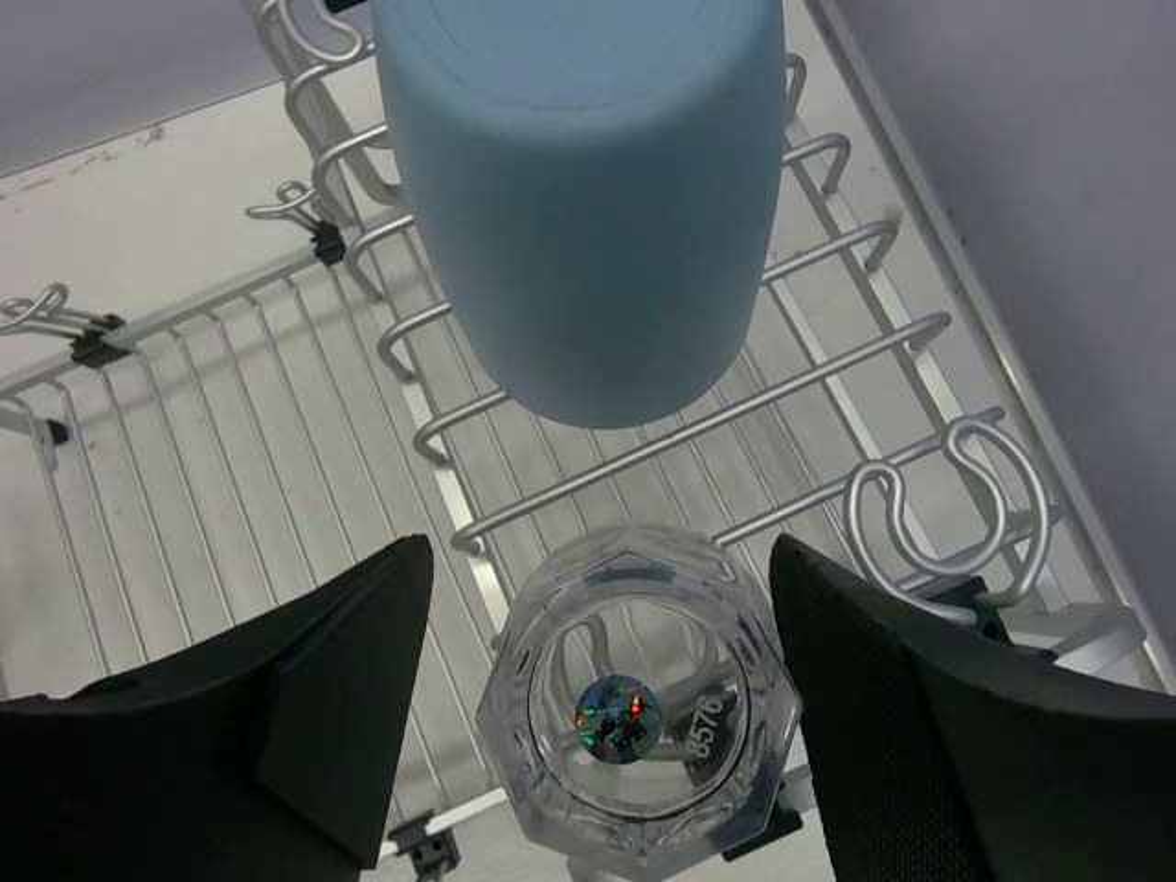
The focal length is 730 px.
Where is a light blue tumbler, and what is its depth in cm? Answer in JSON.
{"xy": [590, 146], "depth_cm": 8.9}
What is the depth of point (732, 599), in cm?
11.4
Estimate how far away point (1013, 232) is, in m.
0.44
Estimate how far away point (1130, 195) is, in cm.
35.4
